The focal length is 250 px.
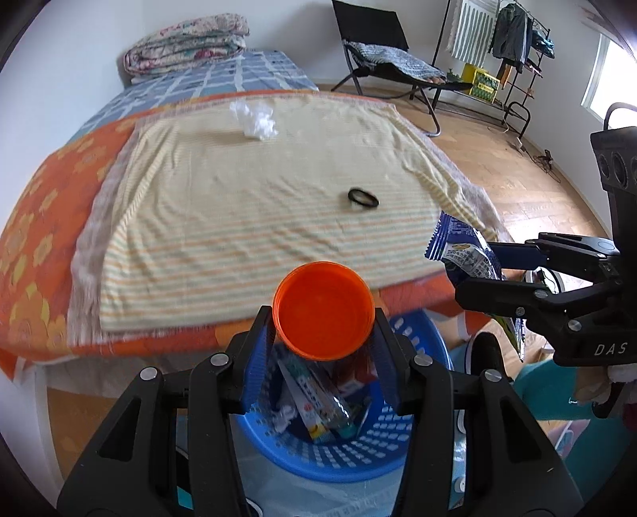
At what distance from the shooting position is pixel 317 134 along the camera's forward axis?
387 mm

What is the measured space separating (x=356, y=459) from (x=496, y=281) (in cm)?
26.2

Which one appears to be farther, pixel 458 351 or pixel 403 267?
pixel 458 351

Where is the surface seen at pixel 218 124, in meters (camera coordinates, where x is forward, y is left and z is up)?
(0.382, 0.186, 0.232)

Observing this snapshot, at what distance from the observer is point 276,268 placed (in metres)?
0.231

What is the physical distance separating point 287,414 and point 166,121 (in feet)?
1.936

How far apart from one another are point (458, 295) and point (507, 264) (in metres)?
0.065

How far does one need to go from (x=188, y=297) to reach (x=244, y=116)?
295 millimetres

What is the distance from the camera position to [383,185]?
0.327 metres

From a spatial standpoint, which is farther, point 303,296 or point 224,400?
point 303,296

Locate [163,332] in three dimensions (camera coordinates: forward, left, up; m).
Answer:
(0.179, 0.140, -0.074)

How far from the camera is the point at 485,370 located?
0.208 ft

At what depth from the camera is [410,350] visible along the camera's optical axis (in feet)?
0.267

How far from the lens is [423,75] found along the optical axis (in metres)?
0.955

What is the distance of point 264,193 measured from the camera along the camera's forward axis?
284 millimetres

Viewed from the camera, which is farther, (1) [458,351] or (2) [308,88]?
(2) [308,88]

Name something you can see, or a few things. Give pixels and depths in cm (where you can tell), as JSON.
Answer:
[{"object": "striped bed cover", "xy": [247, 199], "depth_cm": 27.6}, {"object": "orange plastic cup", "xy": [325, 310], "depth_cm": 11.3}, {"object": "crumpled white tissue", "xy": [255, 119], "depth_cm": 33.5}, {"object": "blue mesh basket", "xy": [342, 449]}, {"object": "folded quilt", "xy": [187, 42]}, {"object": "black folding chair", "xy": [373, 28]}]

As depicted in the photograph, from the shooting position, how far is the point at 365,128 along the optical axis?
431mm
